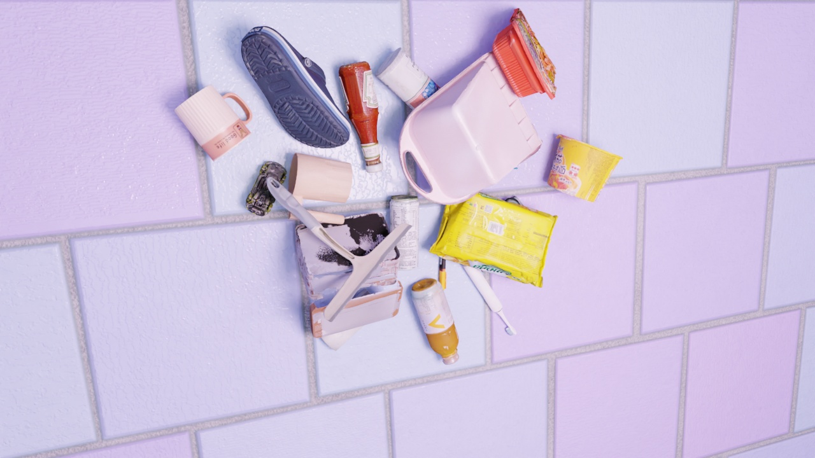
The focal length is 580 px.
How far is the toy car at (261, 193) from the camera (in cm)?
108.3
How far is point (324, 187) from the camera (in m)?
1.04
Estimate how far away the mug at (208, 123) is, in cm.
101.7
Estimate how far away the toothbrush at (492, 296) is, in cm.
128.1
